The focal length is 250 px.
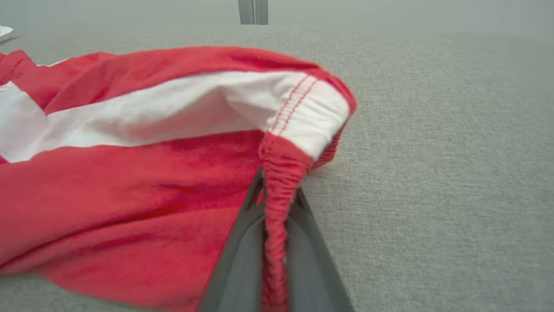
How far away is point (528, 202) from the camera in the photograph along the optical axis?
0.155 meters

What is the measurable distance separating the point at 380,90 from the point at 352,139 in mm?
74

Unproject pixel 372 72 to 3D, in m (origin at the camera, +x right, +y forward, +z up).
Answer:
(0.095, 0.252, 0.083)

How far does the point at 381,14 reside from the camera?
0.614 m

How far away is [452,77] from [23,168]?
0.347 meters

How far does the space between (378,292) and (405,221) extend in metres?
0.043

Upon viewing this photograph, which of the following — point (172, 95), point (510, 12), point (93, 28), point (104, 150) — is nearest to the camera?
point (172, 95)

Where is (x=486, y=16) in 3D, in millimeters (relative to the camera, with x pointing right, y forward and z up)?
(500, 594, 332)

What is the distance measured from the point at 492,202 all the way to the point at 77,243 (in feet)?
0.763

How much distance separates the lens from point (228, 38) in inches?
12.42

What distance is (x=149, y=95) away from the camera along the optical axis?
12.1 cm

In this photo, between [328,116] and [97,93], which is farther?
[97,93]

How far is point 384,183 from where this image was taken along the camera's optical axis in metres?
0.162

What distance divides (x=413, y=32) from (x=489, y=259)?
321mm

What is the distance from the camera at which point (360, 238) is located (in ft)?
0.460

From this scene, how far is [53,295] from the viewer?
121 mm

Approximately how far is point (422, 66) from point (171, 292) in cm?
29.6

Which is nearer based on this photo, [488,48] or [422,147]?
[422,147]

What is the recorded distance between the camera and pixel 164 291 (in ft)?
0.370

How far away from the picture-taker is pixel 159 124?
0.124 meters

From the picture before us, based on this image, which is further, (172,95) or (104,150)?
(104,150)

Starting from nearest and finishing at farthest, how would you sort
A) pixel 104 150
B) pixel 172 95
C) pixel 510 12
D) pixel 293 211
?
1. pixel 293 211
2. pixel 172 95
3. pixel 104 150
4. pixel 510 12

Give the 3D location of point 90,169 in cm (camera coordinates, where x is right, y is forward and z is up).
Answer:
(-10.2, 13.0, -0.8)
